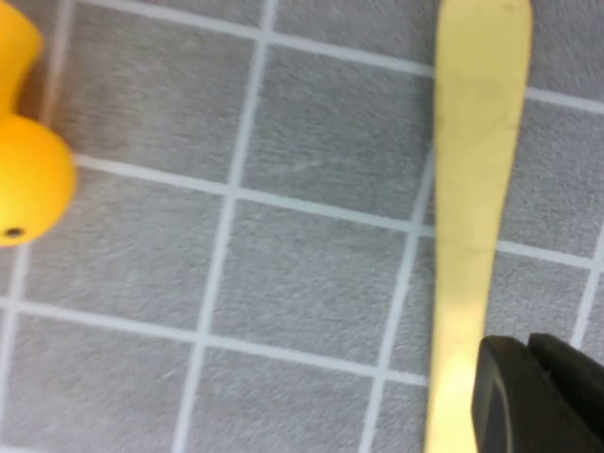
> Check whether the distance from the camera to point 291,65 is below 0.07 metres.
No.
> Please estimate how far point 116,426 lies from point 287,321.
0.058 metres.
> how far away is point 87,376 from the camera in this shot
0.165 metres.
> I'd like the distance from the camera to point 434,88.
0.164 metres.
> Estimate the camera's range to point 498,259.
0.169 metres.
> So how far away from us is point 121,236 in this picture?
0.163 metres.
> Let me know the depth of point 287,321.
0.167 metres.
